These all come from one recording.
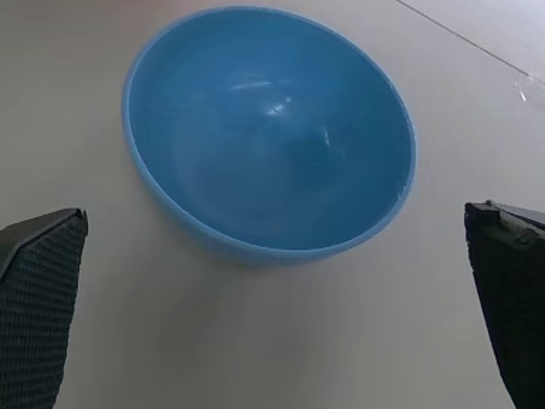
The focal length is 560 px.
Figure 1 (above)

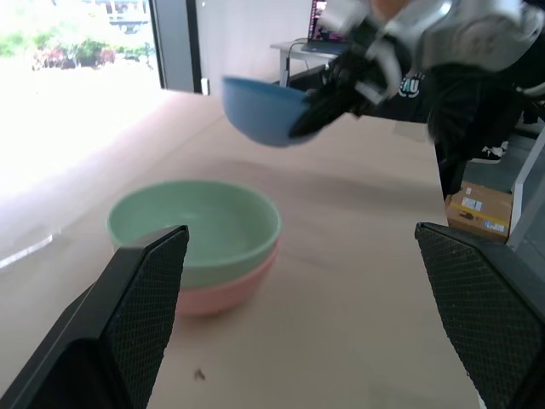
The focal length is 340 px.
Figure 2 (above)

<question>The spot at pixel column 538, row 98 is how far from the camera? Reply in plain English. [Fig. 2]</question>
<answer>It's 34.7 centimetres away.</answer>
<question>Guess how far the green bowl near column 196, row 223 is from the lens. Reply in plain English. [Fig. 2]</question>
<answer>32.1 centimetres, roughly.</answer>
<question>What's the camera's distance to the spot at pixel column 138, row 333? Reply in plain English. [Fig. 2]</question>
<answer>6.8 centimetres or so.</answer>
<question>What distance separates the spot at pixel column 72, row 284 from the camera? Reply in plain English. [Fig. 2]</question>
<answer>Roughly 28.6 centimetres.</answer>
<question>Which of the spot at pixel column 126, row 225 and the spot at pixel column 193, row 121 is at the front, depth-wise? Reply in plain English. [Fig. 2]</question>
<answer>The spot at pixel column 126, row 225, by the look of it.</answer>
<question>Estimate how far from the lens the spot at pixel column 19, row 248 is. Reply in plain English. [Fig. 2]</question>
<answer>32.6 centimetres, roughly.</answer>
